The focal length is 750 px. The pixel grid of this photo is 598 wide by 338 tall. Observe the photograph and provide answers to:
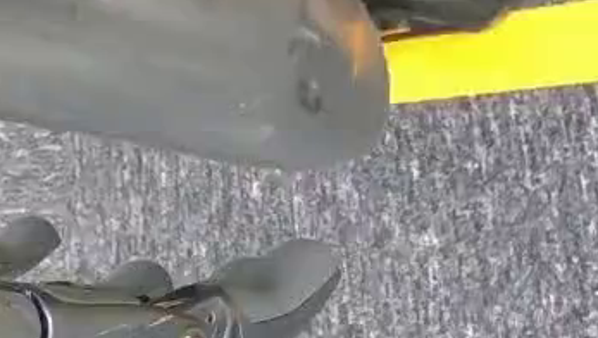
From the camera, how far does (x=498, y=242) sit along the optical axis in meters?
0.527

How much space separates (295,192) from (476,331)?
149 mm

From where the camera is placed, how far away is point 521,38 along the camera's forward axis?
52.3 centimetres

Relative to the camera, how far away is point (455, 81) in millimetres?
535

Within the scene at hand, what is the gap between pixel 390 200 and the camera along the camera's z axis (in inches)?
21.60

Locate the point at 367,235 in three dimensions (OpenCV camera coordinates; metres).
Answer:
(0.045, 0.045, 0.553)

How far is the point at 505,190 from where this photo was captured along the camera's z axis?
0.526 metres

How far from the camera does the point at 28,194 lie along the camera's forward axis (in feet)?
2.120

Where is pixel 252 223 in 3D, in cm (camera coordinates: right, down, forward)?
(-3.7, 4.1, 58.1)

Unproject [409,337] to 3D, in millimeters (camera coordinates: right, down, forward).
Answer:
(69, 111, 543)

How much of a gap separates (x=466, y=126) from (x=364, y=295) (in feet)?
0.444

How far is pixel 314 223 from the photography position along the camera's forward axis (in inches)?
22.26

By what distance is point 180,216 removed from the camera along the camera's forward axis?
0.599m

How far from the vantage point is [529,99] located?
0.522m

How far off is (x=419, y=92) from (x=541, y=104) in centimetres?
7.6
